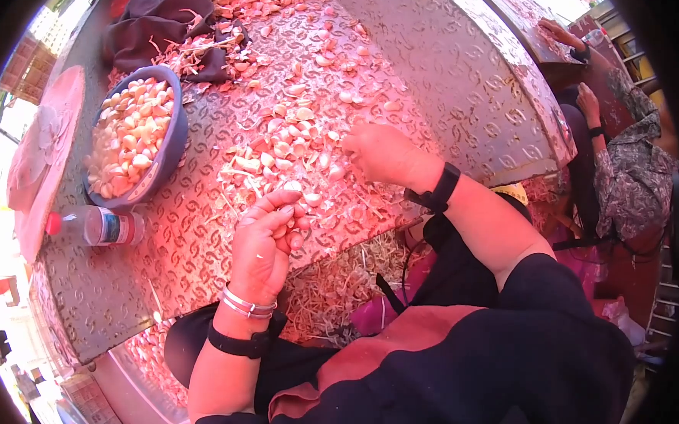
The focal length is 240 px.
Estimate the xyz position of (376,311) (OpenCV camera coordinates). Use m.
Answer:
(0.103, 0.271, 0.602)

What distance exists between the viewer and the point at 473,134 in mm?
301

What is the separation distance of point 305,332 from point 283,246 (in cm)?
54.5

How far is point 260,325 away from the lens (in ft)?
0.749

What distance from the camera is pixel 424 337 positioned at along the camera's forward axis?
25.4cm

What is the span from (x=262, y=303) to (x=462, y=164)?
1.195ft

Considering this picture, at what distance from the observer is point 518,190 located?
17.70 inches

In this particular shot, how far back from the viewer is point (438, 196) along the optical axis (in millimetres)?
271

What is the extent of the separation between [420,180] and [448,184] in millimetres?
35

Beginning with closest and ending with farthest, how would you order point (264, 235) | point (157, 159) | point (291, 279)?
point (264, 235) < point (157, 159) < point (291, 279)

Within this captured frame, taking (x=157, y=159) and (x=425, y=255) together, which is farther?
(x=425, y=255)

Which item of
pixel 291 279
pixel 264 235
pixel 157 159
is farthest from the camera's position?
pixel 291 279

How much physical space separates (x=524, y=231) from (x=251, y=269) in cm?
31.8

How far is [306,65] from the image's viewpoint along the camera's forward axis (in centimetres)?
39.8

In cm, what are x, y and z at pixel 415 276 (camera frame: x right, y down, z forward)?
(23.8, 19.9, 69.4)

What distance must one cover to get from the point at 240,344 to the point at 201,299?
19.7cm

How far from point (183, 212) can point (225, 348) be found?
26.6cm

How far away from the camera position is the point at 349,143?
320mm

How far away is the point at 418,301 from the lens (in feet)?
1.364

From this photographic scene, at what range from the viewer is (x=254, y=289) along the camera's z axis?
0.221 metres

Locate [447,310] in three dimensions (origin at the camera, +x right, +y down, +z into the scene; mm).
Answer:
(131, 116, 246)

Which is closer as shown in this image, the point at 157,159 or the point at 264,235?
the point at 264,235
